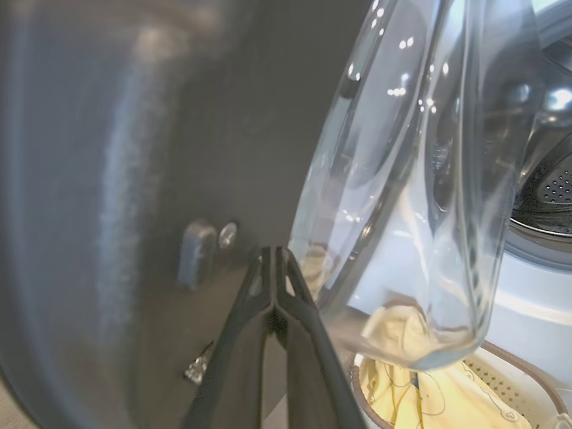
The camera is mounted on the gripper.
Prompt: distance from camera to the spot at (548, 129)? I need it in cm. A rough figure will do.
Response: It's about 38 centimetres away.

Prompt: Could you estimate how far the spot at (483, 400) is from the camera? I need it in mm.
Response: Roughly 464 millimetres.

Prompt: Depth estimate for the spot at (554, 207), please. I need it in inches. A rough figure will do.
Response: Its depth is about 16 inches.

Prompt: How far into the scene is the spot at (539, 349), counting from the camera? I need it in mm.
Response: About 473 millimetres.

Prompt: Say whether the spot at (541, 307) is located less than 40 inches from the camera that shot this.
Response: yep

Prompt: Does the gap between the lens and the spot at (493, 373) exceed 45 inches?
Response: nope

